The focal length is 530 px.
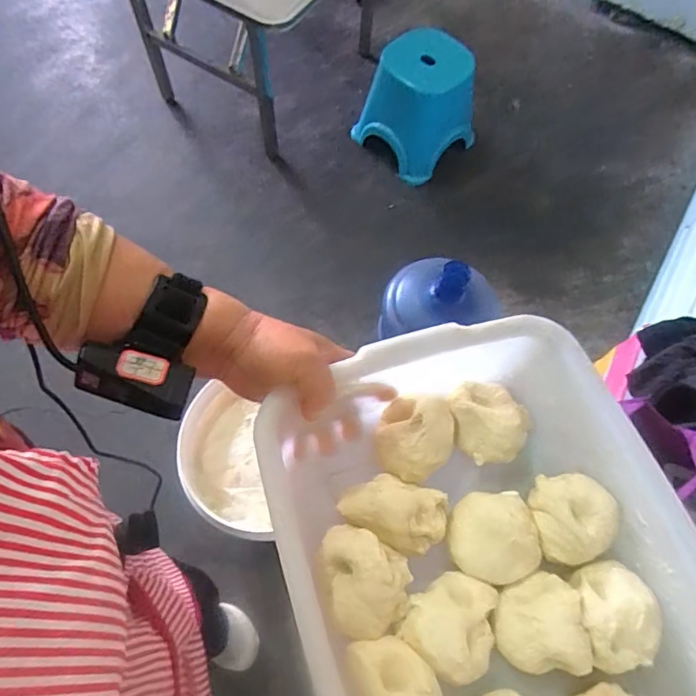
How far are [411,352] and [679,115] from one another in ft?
6.368

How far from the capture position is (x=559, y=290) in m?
1.507

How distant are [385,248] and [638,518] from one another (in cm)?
127.0

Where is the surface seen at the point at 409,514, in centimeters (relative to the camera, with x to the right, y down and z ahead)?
(4.7, 12.5, 39.8)

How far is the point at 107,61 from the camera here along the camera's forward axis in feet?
6.123

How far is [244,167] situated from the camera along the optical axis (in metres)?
1.695

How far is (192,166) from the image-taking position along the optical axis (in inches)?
68.71

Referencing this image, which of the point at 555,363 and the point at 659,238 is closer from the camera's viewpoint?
the point at 555,363

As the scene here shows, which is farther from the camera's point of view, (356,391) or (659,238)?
(659,238)

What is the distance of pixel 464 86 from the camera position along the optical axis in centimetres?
148.1

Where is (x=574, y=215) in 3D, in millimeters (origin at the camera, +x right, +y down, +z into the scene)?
(705, -413, 1645)

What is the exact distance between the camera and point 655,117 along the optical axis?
1.801 meters

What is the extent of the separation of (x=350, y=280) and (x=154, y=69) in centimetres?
89.5

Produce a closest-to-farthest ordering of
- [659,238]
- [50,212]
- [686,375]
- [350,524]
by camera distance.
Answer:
[50,212], [350,524], [686,375], [659,238]

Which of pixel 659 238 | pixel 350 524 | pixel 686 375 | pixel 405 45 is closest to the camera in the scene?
pixel 350 524

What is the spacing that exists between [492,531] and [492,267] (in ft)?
4.087

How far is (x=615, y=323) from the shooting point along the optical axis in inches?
56.65

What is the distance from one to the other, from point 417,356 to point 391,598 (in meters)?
0.173

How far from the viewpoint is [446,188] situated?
1607 millimetres

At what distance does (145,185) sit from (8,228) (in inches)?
65.39

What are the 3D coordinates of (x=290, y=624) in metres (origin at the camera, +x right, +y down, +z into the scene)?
(-0.120, 0.574, 1.099)

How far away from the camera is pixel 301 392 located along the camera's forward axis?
14.64 inches

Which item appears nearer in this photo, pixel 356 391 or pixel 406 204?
pixel 356 391
